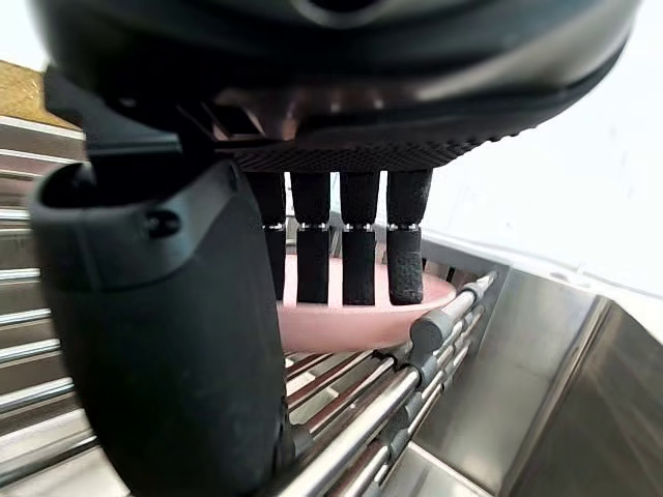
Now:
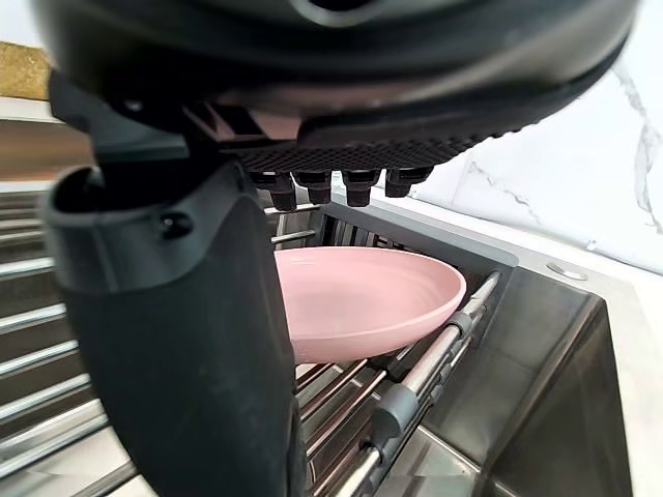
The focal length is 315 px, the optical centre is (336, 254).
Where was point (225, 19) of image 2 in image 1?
on the gripper
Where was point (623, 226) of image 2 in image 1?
[608, 248]
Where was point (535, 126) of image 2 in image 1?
[521, 158]
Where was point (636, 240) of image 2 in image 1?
[622, 262]
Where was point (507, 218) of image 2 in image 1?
[498, 243]
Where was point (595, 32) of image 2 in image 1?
on the gripper
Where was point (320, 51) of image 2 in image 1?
on the gripper
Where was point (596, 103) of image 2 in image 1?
[575, 137]
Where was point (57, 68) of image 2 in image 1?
on the gripper
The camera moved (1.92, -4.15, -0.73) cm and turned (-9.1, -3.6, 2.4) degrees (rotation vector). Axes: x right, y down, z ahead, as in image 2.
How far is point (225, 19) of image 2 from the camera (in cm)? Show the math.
In image 1: it moves with the camera, so can't triangulate
Estimated depth ≈ 4.1 cm
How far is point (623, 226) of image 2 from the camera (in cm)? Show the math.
In image 1: (608, 248)
Lens distortion: small
With the camera's turn undone = (608, 248) rotated by (9.1, 3.6, -2.4) degrees = (649, 183)
Disparity in y = 183 − 226 = -43 px
Pixels from centre = 183 − 254 = -71 px
Depth = (focal length × move down − pixels from centre × move ahead) ÷ disparity = (315 × (-4.15) − (-71) × (-0.73)) ÷ (-43) = (-1307.25 − 51.83) ÷ (-43) = -1359.08 ÷ (-43) = 31.6 cm
